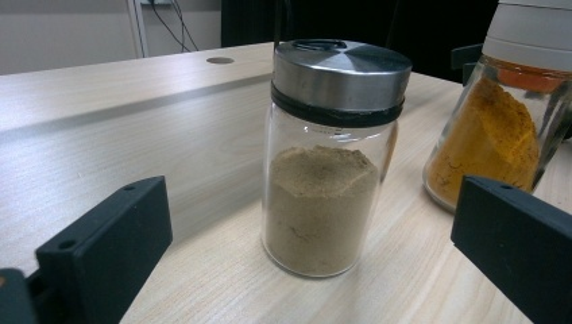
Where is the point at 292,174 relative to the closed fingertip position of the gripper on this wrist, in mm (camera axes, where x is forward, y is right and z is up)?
(51, -7, -1)

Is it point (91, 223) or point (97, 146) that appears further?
point (97, 146)

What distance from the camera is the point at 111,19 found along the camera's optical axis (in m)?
1.548

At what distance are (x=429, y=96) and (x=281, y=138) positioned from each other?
484 millimetres

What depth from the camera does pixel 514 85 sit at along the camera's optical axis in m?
0.211

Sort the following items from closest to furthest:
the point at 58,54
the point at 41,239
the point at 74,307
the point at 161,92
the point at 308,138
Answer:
the point at 74,307
the point at 308,138
the point at 41,239
the point at 161,92
the point at 58,54

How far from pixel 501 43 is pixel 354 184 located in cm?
16.1

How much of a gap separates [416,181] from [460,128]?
75 mm

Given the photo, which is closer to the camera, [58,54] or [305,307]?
[305,307]

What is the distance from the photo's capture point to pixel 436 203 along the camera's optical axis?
272mm

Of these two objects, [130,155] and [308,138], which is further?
[130,155]

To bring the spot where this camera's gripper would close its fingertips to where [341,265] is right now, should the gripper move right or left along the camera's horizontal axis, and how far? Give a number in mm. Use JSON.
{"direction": "right", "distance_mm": 27}

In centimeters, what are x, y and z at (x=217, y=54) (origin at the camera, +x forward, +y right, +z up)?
(68.7, -15.7, 25.2)

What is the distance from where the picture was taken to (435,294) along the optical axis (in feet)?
0.619

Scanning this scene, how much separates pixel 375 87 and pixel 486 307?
162mm

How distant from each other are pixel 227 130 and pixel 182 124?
57 millimetres

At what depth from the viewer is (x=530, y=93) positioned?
208 millimetres

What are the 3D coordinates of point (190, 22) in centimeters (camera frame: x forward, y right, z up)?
(190.6, -61.5, 91.4)

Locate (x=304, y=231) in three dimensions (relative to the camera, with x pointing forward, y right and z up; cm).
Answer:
(17.7, 1.2, -4.2)

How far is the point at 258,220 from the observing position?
0.234 metres

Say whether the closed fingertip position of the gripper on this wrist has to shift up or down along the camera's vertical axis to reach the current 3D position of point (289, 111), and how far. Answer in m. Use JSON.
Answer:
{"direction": "up", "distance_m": 0.032}

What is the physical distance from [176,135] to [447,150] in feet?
0.929

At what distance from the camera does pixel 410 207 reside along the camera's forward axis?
263 mm

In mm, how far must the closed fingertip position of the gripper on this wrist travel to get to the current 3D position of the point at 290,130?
48

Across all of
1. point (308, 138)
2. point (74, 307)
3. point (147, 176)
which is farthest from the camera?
point (147, 176)

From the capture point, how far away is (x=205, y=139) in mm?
339

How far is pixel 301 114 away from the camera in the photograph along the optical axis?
14.7cm
